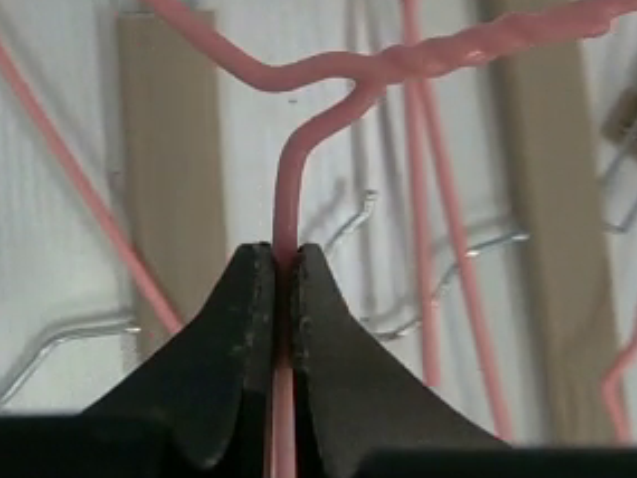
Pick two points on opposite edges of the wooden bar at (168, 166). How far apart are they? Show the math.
Actual size ≈ 2.8 cm
Opposite edges: (126, 169), (222, 163)
Apparent size = √((222 - 126)² + (169 - 163)²) = 96 px
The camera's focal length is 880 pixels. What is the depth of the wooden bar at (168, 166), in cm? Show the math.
Distance = focal length × actual size / apparent size = 880 × 2.8 / 96 = 25.7 cm
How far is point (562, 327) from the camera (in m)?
0.304
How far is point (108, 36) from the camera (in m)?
0.257
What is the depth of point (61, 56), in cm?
25.3
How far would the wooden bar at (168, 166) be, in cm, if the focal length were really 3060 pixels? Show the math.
Distance = focal length × actual size / apparent size = 3060 × 2.8 / 96 = 89.2 cm
